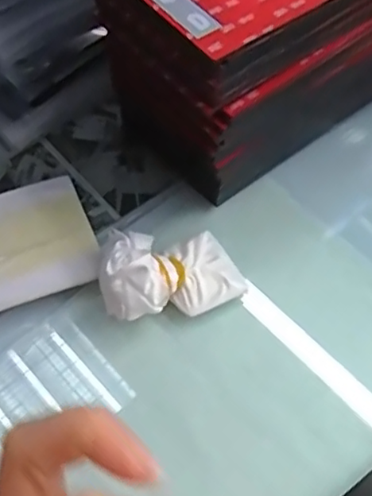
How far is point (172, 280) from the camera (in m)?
0.34
